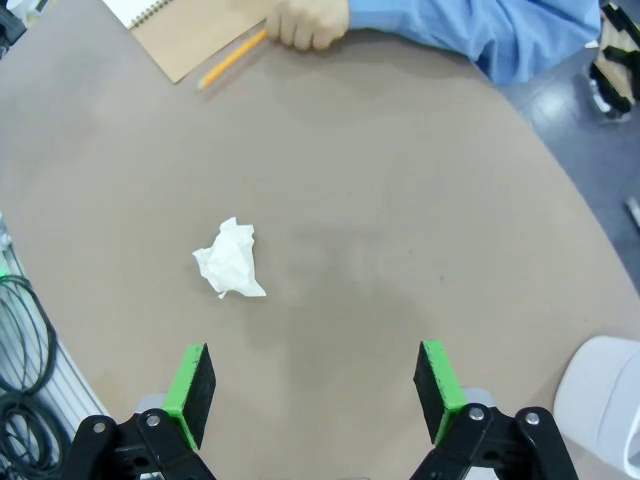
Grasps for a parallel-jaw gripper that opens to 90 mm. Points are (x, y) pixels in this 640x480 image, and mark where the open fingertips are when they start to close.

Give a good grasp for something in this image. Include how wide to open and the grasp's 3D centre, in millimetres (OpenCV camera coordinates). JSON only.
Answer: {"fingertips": [[194, 268], [263, 253]], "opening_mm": 72, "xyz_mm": [-90, 12, 347]}

